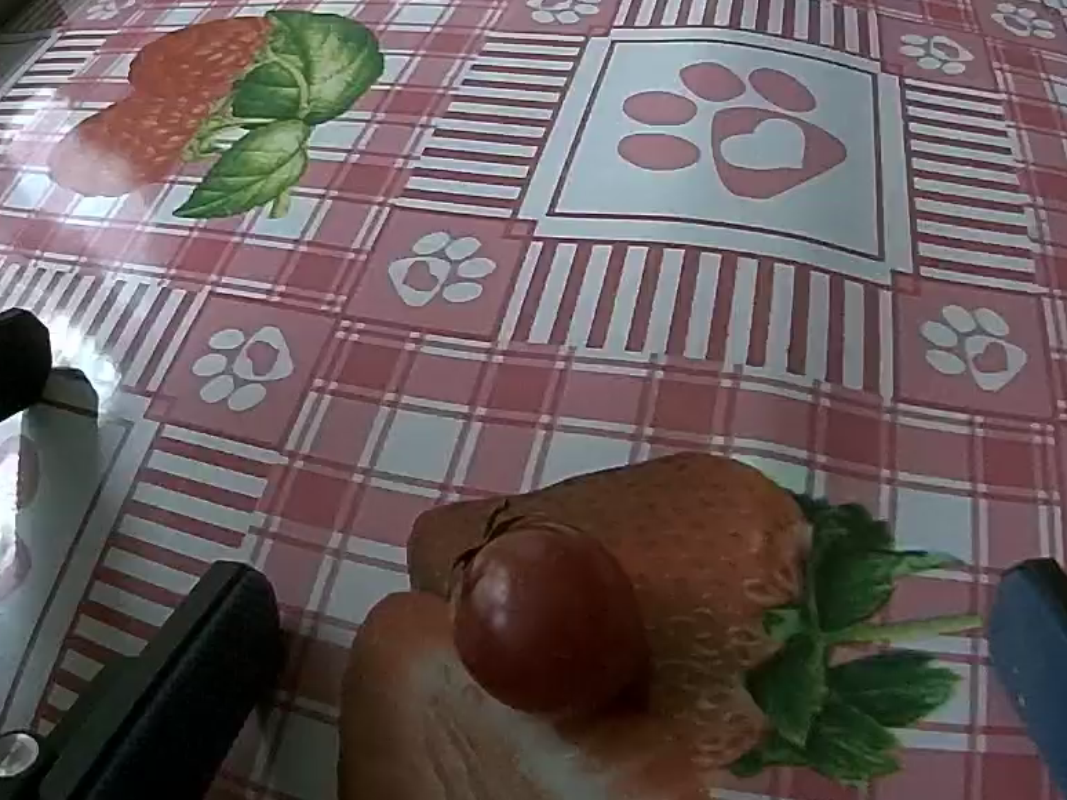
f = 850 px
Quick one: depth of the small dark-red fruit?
9 centimeters.
